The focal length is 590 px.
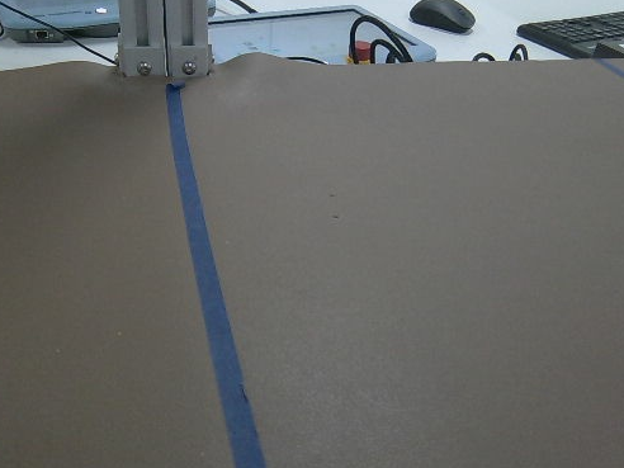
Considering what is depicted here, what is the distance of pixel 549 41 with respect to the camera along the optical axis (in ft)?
2.885

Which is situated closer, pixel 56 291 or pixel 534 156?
pixel 56 291

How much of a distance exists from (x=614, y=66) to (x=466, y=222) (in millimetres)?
324

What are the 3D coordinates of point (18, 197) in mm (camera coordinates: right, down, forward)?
(-153, -19, 300)

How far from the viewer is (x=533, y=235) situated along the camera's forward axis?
1.028 feet

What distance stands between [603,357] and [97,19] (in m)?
0.723

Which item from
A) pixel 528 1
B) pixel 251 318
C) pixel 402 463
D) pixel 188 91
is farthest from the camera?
pixel 528 1

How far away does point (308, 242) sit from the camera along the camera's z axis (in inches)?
11.42

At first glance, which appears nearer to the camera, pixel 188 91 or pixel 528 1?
pixel 188 91

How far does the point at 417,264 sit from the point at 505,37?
0.741 m

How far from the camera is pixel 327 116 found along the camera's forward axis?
1.340 feet

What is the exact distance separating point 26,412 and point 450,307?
173 mm

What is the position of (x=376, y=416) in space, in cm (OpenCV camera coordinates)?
(2.3, 6.5, 21.2)

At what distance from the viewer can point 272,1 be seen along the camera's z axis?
965 millimetres

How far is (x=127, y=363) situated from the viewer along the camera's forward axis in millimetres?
220

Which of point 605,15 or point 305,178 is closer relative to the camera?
point 305,178

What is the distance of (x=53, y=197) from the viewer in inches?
11.92

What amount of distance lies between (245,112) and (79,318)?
0.208 metres

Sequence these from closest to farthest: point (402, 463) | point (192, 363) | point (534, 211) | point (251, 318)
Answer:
point (402, 463), point (192, 363), point (251, 318), point (534, 211)

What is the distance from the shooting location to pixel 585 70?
52.0cm

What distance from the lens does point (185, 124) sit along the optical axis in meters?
0.380

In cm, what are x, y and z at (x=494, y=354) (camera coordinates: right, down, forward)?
(7.3, 4.8, 24.1)
